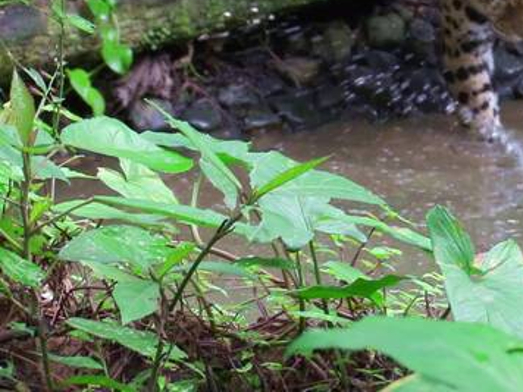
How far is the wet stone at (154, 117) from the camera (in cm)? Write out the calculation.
Opposite edges: (128, 112), (175, 112)
Real span ≈ 15.1 cm
Span in pixels = 175 − 128 = 47 px
Focal length ≈ 2640 px
Distance from the camera = focal length × real span ÷ span in pixels = 2640 × 15.1 ÷ 47 = 848.2 cm
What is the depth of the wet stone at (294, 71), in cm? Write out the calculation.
Opposite edges: (272, 62), (321, 62)
Real span ≈ 16.3 cm
Span in pixels = 321 − 272 = 49 px
Distance from the camera = focal length × real span ÷ span in pixels = 2640 × 16.3 ÷ 49 = 878.2 cm
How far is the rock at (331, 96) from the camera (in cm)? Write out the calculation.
Opposite edges: (317, 96), (349, 96)
Real span ≈ 11.1 cm
Span in pixels = 349 − 317 = 32 px
Distance from the camera = focal length × real span ÷ span in pixels = 2640 × 11.1 ÷ 32 = 915.8 cm
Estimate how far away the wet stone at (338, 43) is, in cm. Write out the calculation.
Opposite edges: (336, 21), (336, 60)
Real span ≈ 13.5 cm
Span in pixels = 60 − 21 = 39 px
Distance from the camera = focal length × real span ÷ span in pixels = 2640 × 13.5 ÷ 39 = 913.8 cm
